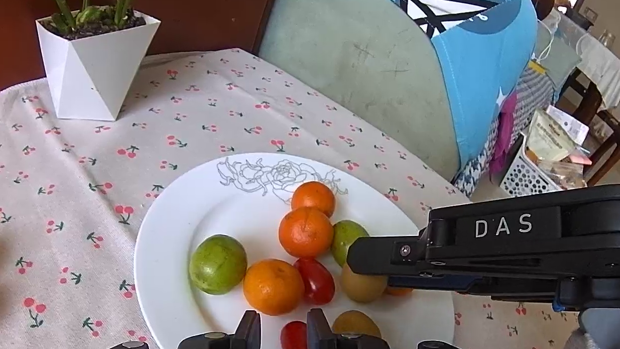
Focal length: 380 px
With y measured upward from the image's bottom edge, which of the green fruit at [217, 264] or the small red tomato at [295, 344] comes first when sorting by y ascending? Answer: The small red tomato.
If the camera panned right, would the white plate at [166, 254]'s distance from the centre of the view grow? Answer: Yes.
